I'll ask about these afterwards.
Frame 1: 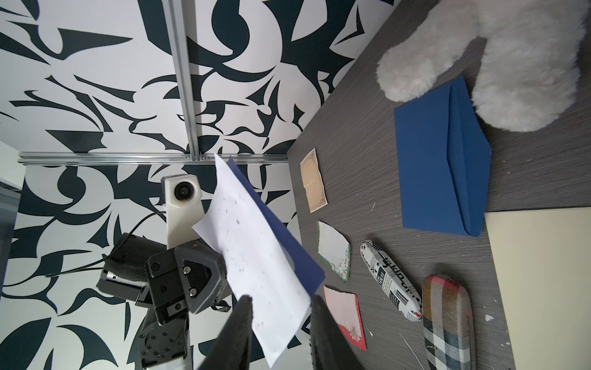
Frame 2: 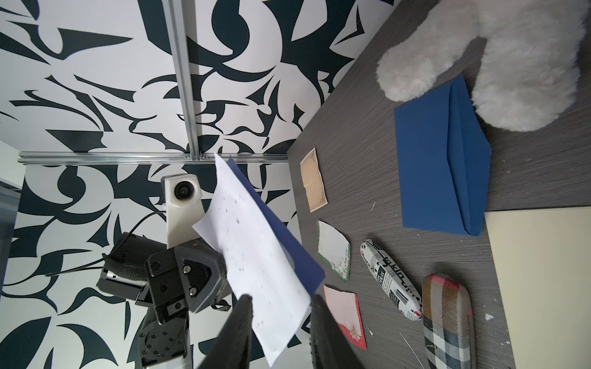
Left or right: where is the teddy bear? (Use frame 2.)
Right.

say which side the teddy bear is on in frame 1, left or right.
Right.

